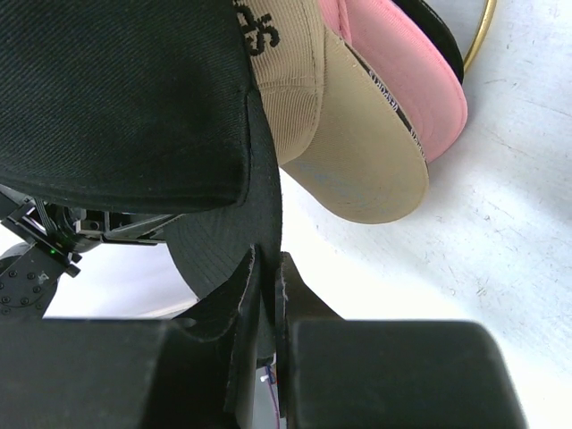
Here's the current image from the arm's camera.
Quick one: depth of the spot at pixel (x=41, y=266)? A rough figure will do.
320 mm
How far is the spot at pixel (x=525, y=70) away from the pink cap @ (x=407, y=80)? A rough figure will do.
61 mm
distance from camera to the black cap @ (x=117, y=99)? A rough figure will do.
107 mm
